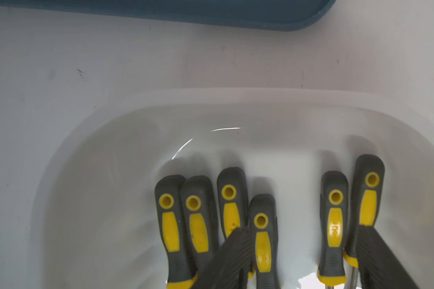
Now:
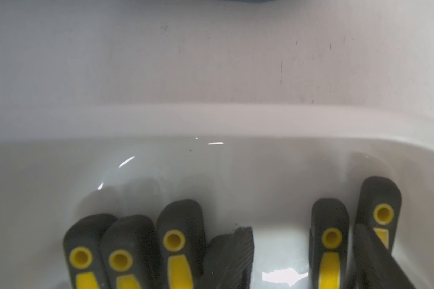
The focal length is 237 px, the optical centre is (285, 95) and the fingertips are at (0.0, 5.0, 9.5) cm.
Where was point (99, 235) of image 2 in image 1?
[179, 186]
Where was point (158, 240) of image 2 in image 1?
[216, 193]
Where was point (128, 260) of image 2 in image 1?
[198, 202]
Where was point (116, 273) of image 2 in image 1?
[190, 212]
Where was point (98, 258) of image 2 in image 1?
[178, 202]
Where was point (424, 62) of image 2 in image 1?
[405, 72]
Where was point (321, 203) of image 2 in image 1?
[328, 173]
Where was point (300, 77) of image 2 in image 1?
[315, 82]
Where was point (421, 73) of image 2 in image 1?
[403, 80]
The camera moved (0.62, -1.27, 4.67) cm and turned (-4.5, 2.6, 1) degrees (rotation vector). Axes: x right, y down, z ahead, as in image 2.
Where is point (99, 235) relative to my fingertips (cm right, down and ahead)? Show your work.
Same point in image 1: (179, 186)
Lens distortion: small
With the camera's turn undone = (179, 186) rotated by (4.5, -2.6, -1) degrees = (170, 169)
Shift in x = 170 - 99 = 71 px
Pixels from centre = 170 - 285 = -115 px
Depth = (focal length * move right - pixels from centre * move ahead) / shift = (237 * 0.62 - (-115) * 4.67) / 71 = (146.94 - (-537.05)) / 71 = 683.99 / 71 = 9.6 cm
Right of the camera ≈ -7.7 cm
Down from the camera ≈ 5.4 cm
From the fingertips = (right, down, depth) - fingertips = (-7.7, 5.4, 9.6) - (0.0, 5.0, 9.5) = (-7.7, 0.4, 0.1) cm
Would closing now pinch that exact spot? no
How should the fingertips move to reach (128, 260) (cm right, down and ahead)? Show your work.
Same point in image 1: (198, 202)
Lens distortion: small
With the camera's turn undone = (198, 202) rotated by (4.5, -2.6, -1) degrees = (190, 183)
Shift in y = 183 - 260 = -77 px
Pixels from centre = 183 - 95 = 88 px
Depth = (focal length * move down - pixels from centre * move ahead) / shift = (237 * (-1.27) - 88 * 4.67) / (-77) = (-300.99 - 410.96) / (-77) = -711.95 / (-77) = 9.2 cm
Right of the camera ≈ -6.3 cm
Down from the camera ≈ 6.1 cm
From the fingertips = (right, down, depth) - fingertips = (-6.3, 6.1, 9.2) - (0.0, 5.0, 9.5) = (-6.3, 1.1, -0.3) cm
Would closing now pinch that exact spot? no
